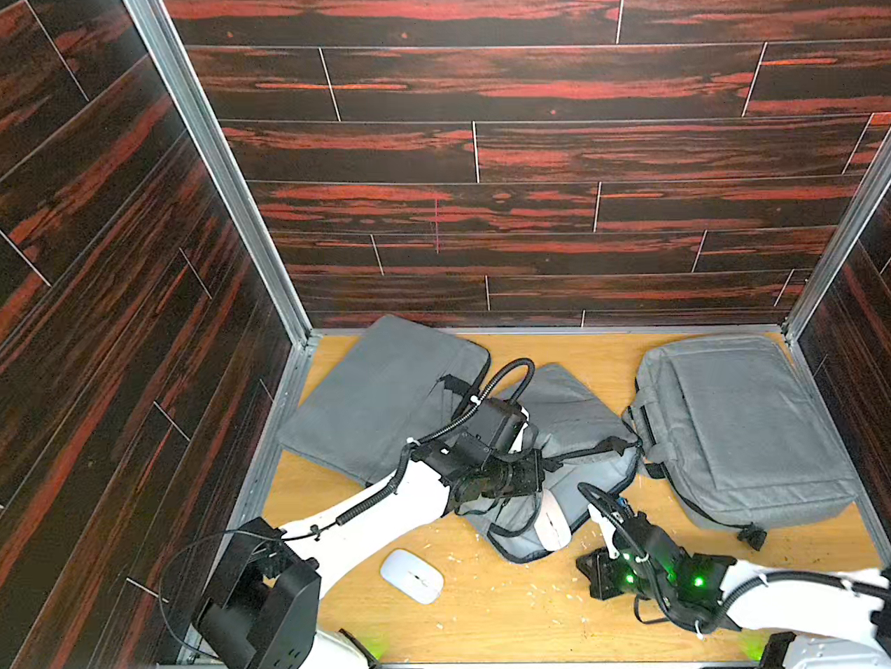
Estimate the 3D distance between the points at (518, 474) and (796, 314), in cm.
84.0
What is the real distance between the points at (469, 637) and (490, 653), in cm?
4.3
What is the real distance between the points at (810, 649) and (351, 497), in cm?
56.7
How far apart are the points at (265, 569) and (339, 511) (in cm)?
8.1
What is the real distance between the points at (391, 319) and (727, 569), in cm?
88.6
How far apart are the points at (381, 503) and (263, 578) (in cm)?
12.6
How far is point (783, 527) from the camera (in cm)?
88.9
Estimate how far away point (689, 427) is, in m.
0.978
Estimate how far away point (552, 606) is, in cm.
83.1
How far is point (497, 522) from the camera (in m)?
0.850
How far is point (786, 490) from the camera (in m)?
0.883
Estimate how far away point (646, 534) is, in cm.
65.8
